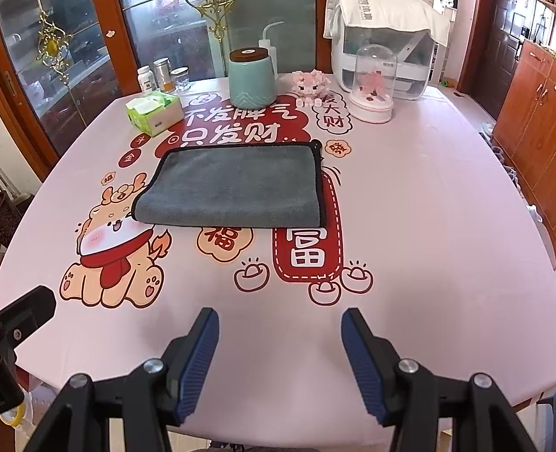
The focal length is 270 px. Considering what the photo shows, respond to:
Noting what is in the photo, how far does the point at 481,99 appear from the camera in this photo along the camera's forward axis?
220.9 cm

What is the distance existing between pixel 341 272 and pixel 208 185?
246mm

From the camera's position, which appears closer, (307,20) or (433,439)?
(433,439)

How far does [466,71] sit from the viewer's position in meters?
2.221

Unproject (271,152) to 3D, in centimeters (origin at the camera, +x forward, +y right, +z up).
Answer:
(46.9, -1.1, 13.2)

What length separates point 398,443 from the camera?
4.5cm

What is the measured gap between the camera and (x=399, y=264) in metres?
0.332

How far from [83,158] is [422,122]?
0.857 meters

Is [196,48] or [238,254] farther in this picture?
[196,48]

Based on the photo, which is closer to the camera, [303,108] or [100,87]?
[303,108]

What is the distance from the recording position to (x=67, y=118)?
115.5 centimetres

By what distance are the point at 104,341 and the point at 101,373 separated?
4.5 cm

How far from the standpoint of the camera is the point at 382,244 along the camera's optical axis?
35.2cm

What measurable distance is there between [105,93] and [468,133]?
2219mm

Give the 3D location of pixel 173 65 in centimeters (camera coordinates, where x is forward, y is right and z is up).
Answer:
(74.5, -35.2, 54.7)

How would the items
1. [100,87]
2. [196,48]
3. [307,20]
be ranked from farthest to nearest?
[100,87], [196,48], [307,20]

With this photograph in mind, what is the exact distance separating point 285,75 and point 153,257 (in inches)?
26.12

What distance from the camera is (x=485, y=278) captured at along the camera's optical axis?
30.6 cm

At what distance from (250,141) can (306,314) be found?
35.3 centimetres

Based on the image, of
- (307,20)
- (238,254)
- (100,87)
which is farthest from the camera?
(100,87)

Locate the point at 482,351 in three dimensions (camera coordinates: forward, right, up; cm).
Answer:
(24.4, 26.5, -15.7)

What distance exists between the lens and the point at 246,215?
37.1 cm

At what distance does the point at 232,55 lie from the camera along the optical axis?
1.680 feet
